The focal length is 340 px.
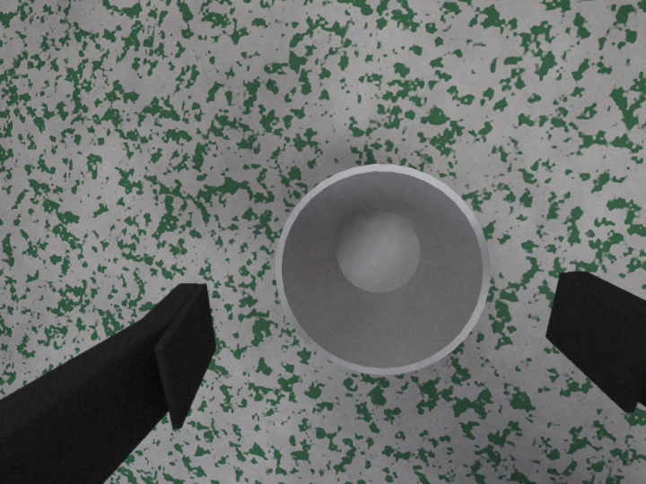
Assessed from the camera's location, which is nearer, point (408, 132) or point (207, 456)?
point (408, 132)

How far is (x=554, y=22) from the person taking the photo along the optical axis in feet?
0.717

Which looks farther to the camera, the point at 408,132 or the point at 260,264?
the point at 260,264

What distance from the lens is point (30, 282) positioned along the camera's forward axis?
0.292 meters

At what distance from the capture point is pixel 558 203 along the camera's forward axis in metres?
0.225

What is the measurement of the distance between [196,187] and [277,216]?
0.068m

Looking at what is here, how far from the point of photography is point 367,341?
0.568 ft

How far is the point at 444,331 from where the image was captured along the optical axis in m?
0.154

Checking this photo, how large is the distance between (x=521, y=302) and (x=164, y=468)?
1.001 feet

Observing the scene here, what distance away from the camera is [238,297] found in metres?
0.263

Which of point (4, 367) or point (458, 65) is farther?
point (4, 367)

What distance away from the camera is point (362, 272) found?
0.798 feet

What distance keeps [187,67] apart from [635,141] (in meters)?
0.309

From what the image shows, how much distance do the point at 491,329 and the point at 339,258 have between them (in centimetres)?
11.5

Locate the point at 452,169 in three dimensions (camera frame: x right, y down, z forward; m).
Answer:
(0.088, -0.049, 0.233)

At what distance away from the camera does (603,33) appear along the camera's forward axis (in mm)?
215

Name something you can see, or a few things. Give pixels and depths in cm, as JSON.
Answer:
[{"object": "cup", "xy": [382, 269], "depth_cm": 24.1}]

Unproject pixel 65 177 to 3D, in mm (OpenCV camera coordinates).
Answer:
(-210, -53, 280)
